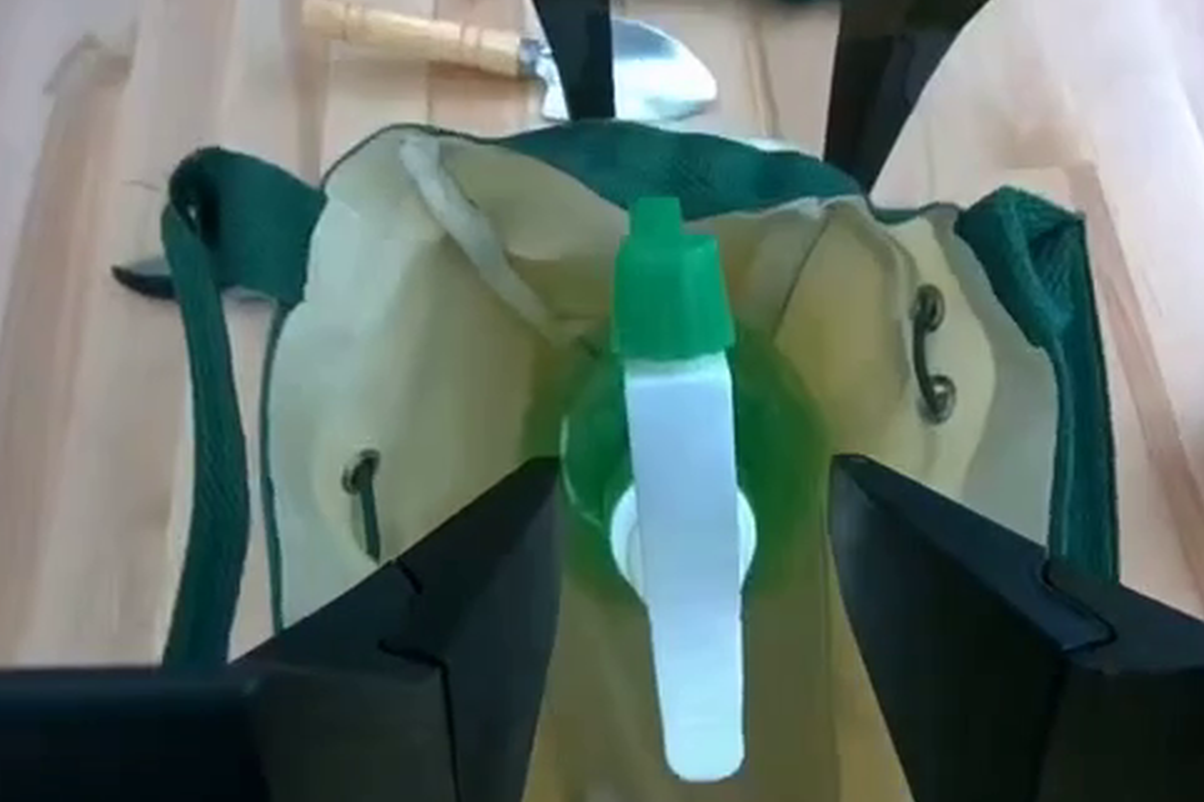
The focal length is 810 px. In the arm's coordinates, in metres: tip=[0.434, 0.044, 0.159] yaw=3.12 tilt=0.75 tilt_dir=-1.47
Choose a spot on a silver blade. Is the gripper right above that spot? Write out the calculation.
Silver blade: pixel (665, 81)
Where the gripper would land: (725, 613)
Offset right in the picture ≈ -0.017 m
Offset up in the picture ≈ 0.209 m
Picture right, in the arm's axes = (cos(yaw), sin(yaw)) = (cos(3.12), sin(3.12)) = (-1.000, 0.022)
Picture up, in the arm's axes = (-sin(yaw), cos(yaw)) = (-0.022, -1.000)
Move = offset right × picture right + offset up × picture up = -0.017 × (-1.000, 0.022) + 0.209 × (-0.022, -1.000) = (0.012, -0.209) m
Target = tip + move = (0.434, 0.044) + (0.012, -0.209) = (0.446, -0.165) m
Distance to move = √(0.012² + (-0.209)²) = 0.209 m
Lined up (within 0.02 m)? 0.209 ≥ 0.02, so no
